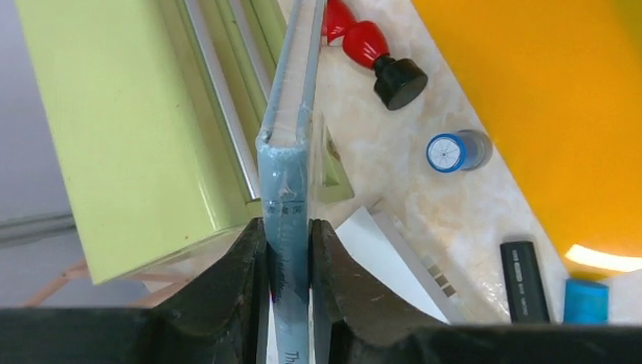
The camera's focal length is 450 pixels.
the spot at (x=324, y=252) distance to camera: 0.110 m
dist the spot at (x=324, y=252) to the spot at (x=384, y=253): 0.265 m
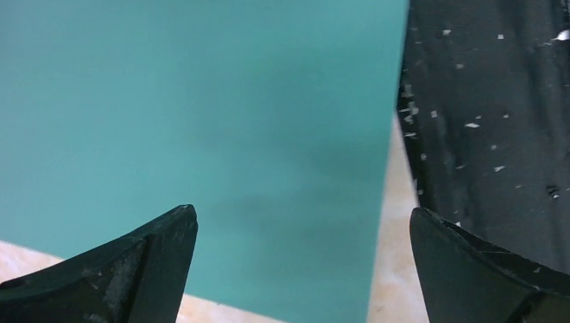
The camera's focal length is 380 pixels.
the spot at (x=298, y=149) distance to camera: 0.184 m
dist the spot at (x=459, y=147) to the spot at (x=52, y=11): 0.222 m
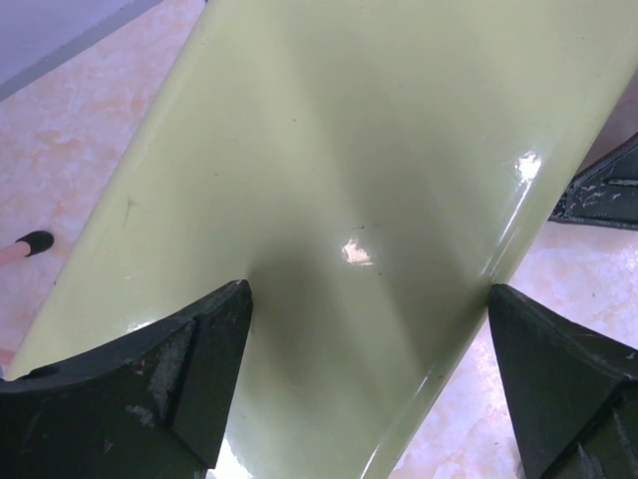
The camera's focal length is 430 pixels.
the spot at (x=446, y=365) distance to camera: 0.145 m
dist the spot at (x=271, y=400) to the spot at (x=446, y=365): 0.062 m
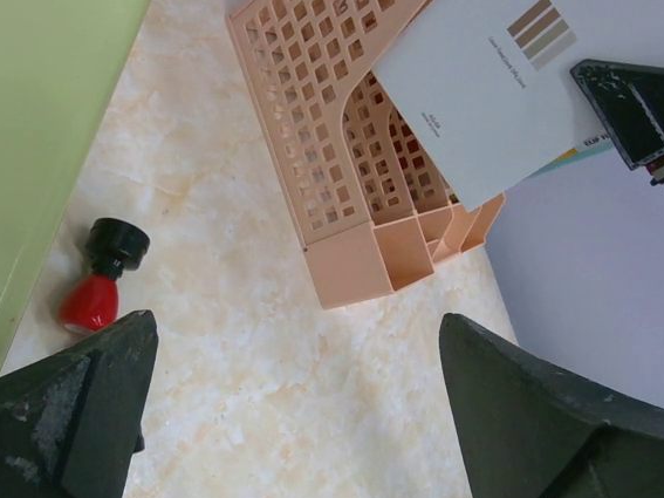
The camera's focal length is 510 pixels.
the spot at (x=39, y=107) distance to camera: 0.171 m
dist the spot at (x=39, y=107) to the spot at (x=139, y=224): 0.227 m
